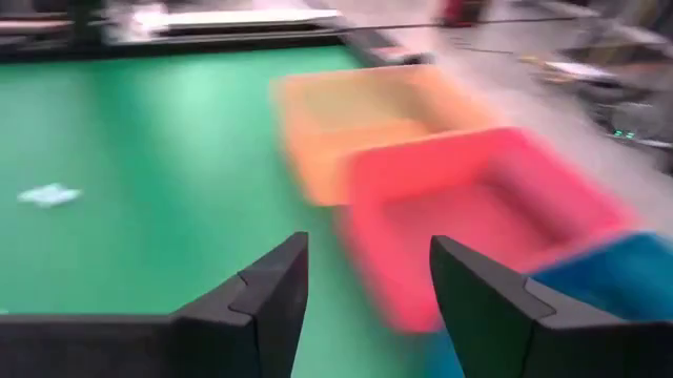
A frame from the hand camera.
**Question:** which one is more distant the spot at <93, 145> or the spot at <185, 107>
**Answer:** spot at <185, 107>

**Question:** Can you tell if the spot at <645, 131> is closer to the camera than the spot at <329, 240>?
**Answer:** Nope

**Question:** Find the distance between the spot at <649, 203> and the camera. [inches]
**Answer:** 64.5

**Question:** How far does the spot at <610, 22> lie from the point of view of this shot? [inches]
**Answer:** 103.2

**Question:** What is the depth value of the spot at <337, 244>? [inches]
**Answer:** 10.9

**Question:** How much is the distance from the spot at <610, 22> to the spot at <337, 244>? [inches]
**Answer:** 135.0

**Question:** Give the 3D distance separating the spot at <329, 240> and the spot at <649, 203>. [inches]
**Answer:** 80.0

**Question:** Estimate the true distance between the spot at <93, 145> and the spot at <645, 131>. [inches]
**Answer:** 112.9

